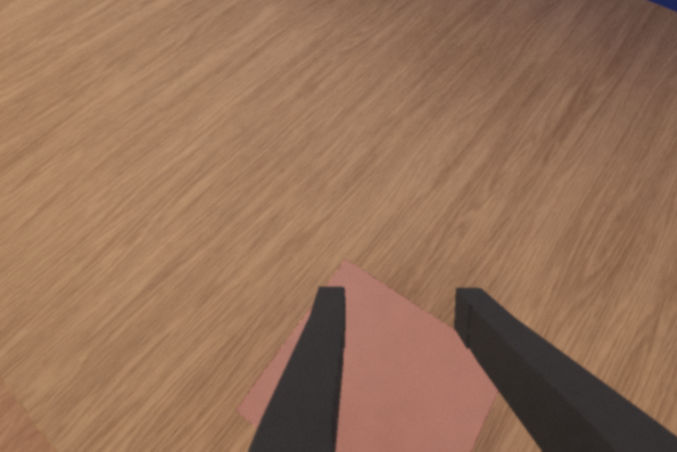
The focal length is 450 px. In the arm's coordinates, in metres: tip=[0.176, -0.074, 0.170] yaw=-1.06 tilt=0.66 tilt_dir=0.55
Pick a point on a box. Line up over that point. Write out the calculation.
Box: at (393, 376)
Going straight down, the gripper lands at: (378, 362)
Error right in the image ~ 0.007 m
Error up in the image ~ -0.008 m
Image right, in the arm's axes = (cos(yaw), sin(yaw)) = (cos(-1.06), sin(-1.06)) = (0.489, -0.872)
Image up, in the arm's axes = (-sin(yaw), cos(yaw)) = (0.872, 0.489)
Move = error right * image right + error up * image up = 0.007 * (0.489, -0.872) + (-0.008) * (0.872, 0.489) = (-0.004, -0.010) m
Goal = tip + move = (0.176, -0.074) + (-0.004, -0.010) = (0.172, -0.084) m
Distance to move = sqrt((-0.004)**2 + (-0.010)**2) = 0.011 m
Lined up before moving (within 0.02 m)? 0.011 < 0.02, so yes
